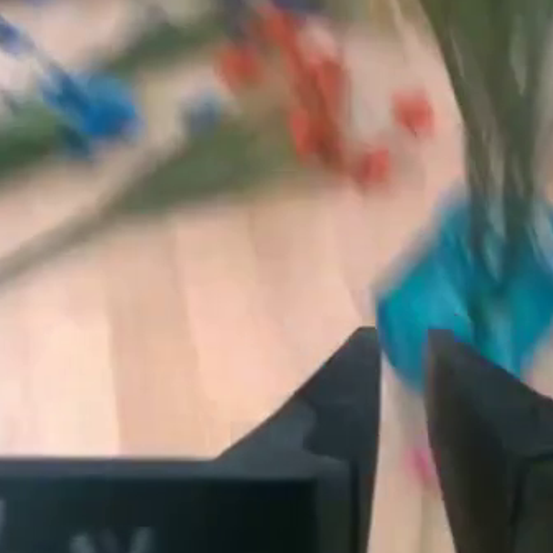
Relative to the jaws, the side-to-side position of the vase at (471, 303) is 34 mm right.
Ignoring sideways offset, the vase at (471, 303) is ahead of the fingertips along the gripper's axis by 85 mm.
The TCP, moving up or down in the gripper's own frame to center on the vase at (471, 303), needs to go 25 mm down.
